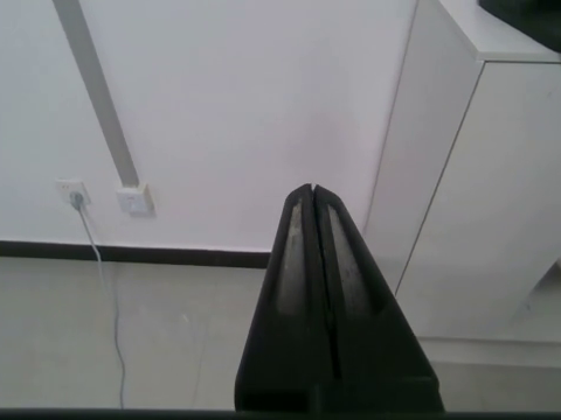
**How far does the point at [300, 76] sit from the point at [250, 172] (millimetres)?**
226 mm

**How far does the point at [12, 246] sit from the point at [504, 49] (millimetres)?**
1135 mm

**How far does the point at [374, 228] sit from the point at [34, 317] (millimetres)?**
820 mm

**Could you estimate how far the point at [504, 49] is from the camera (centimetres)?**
34.7 cm

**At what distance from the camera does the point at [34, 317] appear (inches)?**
35.6 in

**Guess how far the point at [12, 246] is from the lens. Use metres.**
0.989 m

